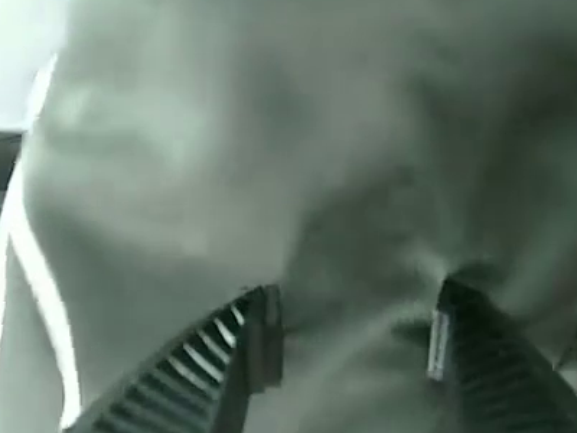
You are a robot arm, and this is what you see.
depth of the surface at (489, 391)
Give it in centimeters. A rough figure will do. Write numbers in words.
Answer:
Nine centimetres.
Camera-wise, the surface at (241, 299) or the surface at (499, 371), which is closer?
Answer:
The surface at (499, 371).
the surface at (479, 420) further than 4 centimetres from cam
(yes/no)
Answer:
Yes.
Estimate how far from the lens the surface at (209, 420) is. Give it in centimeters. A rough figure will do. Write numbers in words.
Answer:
Nine centimetres.
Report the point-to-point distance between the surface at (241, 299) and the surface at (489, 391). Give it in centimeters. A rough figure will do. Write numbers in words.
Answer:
Five centimetres.
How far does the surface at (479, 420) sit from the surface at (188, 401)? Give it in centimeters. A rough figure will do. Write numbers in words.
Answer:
Four centimetres.
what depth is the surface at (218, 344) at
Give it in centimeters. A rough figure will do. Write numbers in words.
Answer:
Eleven centimetres.
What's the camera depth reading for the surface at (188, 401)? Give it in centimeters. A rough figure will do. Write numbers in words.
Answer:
Ten centimetres.
